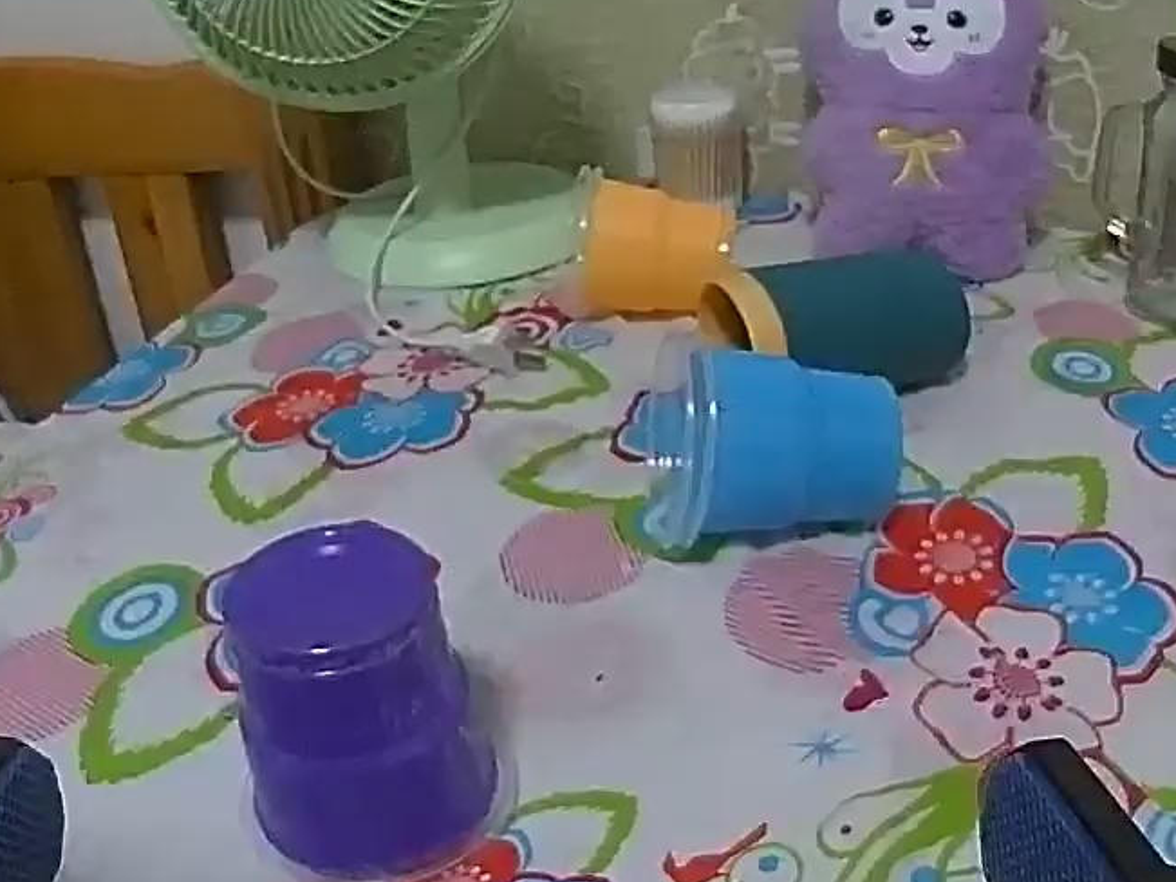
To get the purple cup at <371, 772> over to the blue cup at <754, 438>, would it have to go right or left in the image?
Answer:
Right
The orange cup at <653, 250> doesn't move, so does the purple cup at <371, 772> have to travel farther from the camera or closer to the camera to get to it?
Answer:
Farther
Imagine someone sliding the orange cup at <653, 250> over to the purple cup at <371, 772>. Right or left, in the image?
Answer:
Left
